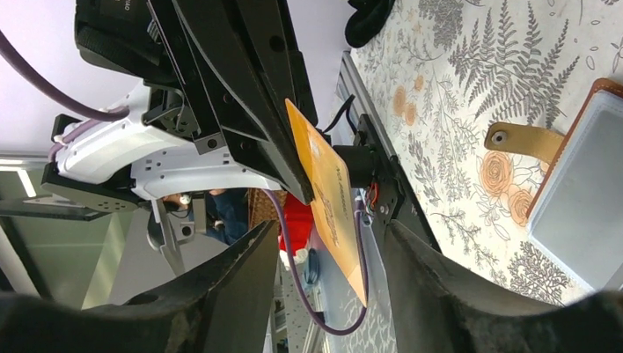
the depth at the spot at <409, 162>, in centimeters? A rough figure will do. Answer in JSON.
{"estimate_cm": 46}
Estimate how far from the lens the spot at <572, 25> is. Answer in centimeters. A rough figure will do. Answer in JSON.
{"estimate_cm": 23}
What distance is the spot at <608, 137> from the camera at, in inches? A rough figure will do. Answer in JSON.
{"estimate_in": 7}
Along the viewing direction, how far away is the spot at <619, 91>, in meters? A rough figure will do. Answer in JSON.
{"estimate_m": 0.20}
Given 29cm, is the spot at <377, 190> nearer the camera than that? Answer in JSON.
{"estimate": false}
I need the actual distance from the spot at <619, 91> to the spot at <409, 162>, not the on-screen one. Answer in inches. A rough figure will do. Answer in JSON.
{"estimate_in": 11}
